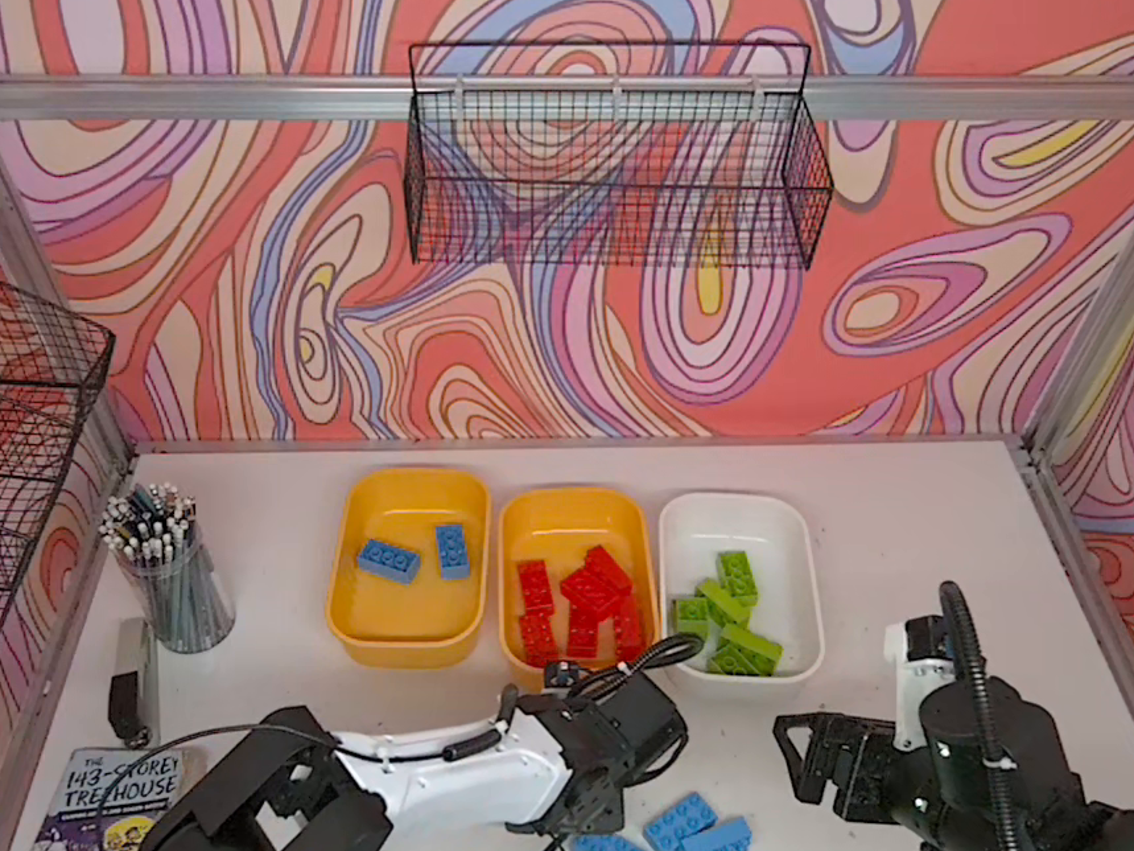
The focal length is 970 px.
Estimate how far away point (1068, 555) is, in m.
1.175
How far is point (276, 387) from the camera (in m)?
1.222
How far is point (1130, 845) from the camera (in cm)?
52.4
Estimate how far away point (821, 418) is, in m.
1.268
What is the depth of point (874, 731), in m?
0.656
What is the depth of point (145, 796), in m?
0.905
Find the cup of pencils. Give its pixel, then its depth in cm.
(152, 533), 91.5 cm
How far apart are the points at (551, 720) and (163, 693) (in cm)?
53.2
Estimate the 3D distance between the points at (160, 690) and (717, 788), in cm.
58.1
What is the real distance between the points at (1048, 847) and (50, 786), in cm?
84.9
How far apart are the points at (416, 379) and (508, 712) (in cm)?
68.1
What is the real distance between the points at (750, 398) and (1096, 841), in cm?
78.4
